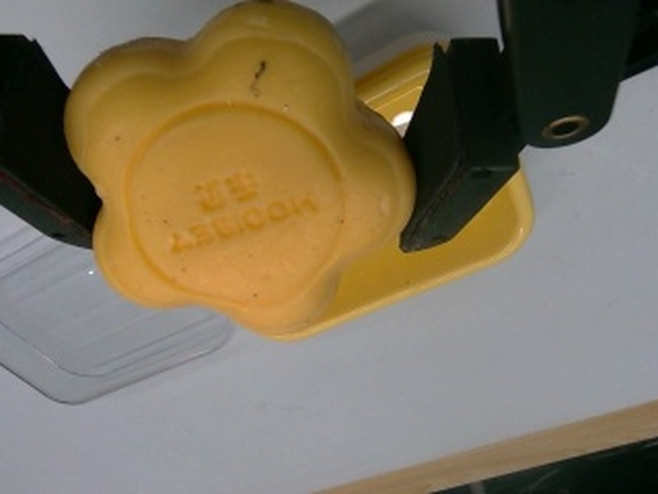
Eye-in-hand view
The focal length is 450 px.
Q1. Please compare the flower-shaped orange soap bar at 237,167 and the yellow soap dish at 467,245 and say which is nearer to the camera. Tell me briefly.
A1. The flower-shaped orange soap bar, I think.

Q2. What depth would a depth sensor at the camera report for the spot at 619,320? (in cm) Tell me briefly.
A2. The spot at 619,320 sits about 26.2cm away.

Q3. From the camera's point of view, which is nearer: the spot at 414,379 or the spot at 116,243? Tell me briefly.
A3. Going with the spot at 116,243.

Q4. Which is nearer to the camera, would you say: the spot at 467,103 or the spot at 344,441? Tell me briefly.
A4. I'd say the spot at 467,103.

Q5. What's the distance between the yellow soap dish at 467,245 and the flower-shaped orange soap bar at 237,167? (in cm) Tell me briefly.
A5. My estimate is 14.4cm.

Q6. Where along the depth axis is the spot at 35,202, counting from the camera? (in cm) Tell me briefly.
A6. I'd estimate 7.1cm.

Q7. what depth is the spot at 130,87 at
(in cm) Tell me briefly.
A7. About 6.2cm from the camera.

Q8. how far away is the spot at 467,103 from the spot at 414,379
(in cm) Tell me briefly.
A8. I'd say 24.5cm.

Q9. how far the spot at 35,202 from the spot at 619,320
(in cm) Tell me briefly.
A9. My estimate is 29.0cm.

